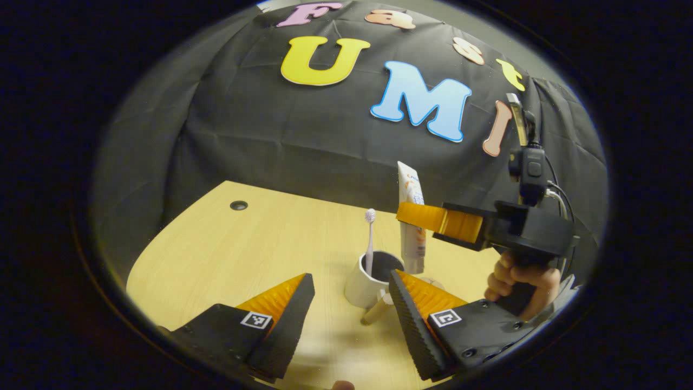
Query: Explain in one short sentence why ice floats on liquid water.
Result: Ice floats because it is less dense than liquid water.
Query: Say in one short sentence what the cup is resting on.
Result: The cup is resting on the light wooden table.
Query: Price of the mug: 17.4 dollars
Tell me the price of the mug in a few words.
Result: 17.4 dollars
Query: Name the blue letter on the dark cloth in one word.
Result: M
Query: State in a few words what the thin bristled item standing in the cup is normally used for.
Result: Brushing teeth.
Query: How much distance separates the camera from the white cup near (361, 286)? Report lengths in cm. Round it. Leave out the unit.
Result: 26
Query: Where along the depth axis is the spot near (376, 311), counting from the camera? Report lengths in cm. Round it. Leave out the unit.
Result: 22
